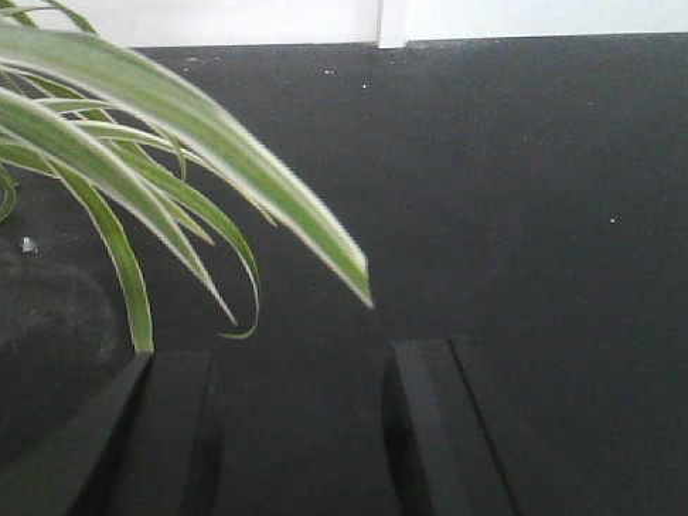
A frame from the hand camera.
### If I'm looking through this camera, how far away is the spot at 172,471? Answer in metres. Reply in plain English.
The spot at 172,471 appears at a camera distance of 0.087 metres.

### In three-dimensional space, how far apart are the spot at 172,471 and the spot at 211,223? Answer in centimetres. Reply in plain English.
The 3D distance between the spot at 172,471 and the spot at 211,223 comes to 21.3 centimetres.

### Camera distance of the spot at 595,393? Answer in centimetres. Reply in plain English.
From where the picture was taken, the spot at 595,393 is about 39.6 centimetres away.

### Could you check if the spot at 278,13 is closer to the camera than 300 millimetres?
no

